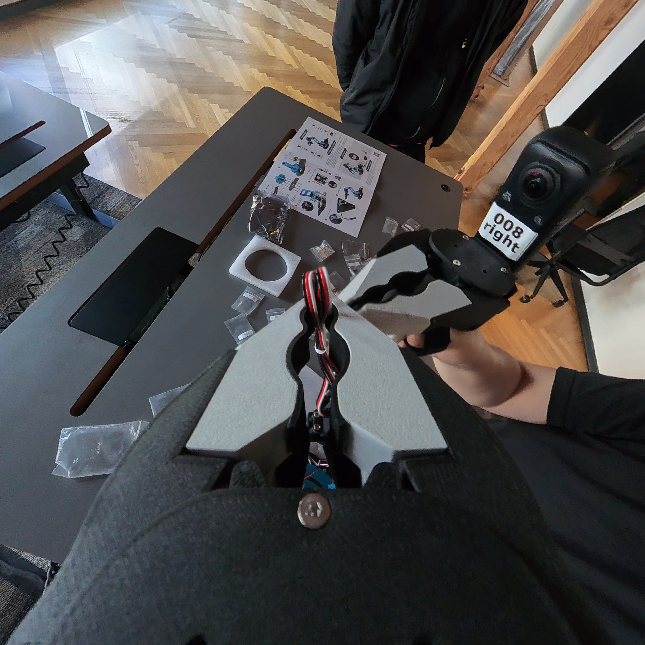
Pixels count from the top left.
Calculate the distance from the dark grey table seen at (175,217) to the instruction sheet seen at (324,177). Measure in cm. My estimate is 41.6 cm.
Where along the depth axis is the dark grey table seen at (175,217), counting from the camera (cm)? The dark grey table seen at (175,217) sits about 60.1 cm away.
Looking at this photo, what's the depth of the black foil bag seen at (267,217) (cm)? About 64.3 cm.
What's the straight distance from point (588,479) over to the black foil bag seen at (267,217) (cm)? Around 71.0 cm, point to point.
What's the distance to the instruction sheet seen at (324,177) from the camera position (cm)? About 77.4 cm from the camera.
How far back from the lens is point (589,389) (cm)? Point (589,389) sits about 36.3 cm away.
Which has the lower depth value, point (588,479) or the black coat seen at (419,70)? Point (588,479), by the look of it.
Range to point (339,422) (cm)? About 7.1 cm from the camera.
